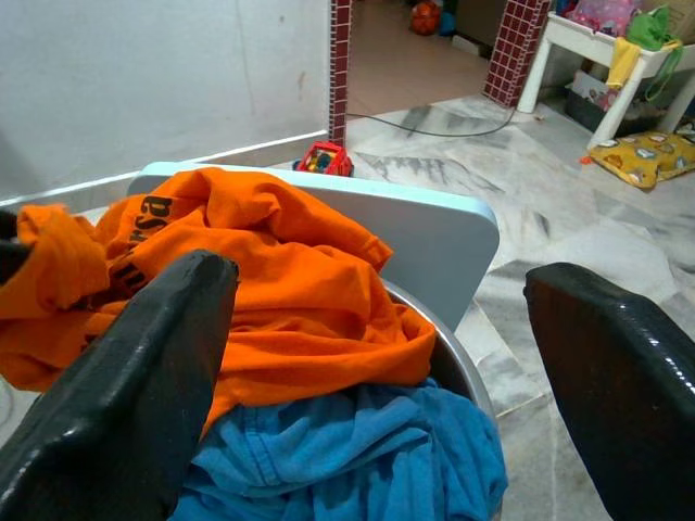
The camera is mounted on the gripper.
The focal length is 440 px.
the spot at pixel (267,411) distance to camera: 23.7 centimeters
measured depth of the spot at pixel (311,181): 39.4 centimeters
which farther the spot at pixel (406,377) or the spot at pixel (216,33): The spot at pixel (216,33)
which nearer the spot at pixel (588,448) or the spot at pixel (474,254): The spot at pixel (588,448)
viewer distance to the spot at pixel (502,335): 103.3 centimeters
